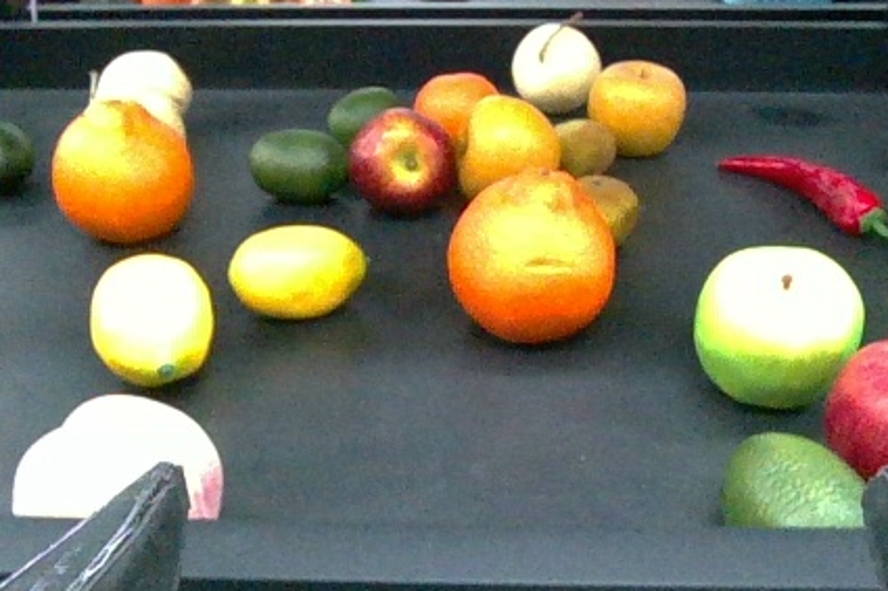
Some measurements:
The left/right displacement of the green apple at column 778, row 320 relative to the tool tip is 0.152 m to the right.
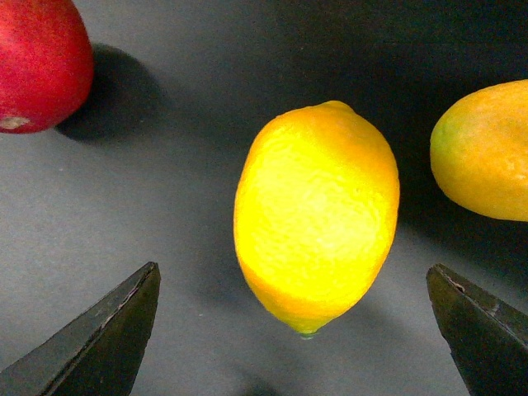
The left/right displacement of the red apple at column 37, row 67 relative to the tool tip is 0.104 m to the left.
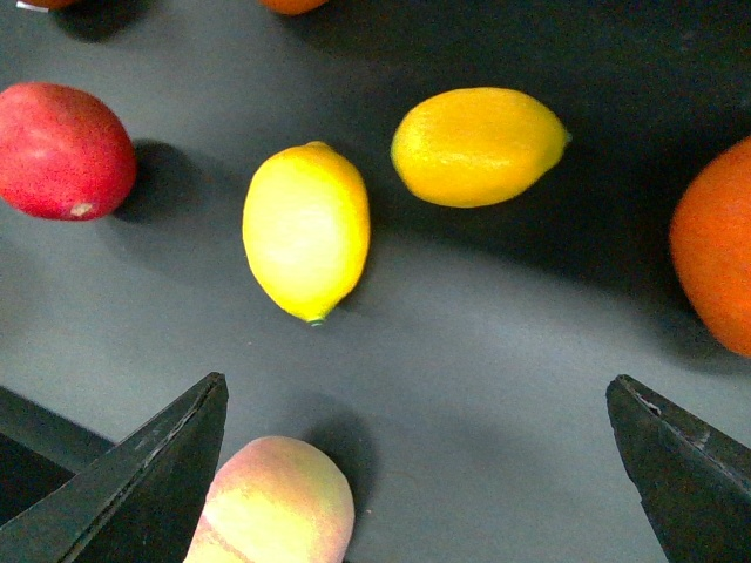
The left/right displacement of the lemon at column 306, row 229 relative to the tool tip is 0.040 m to the left.
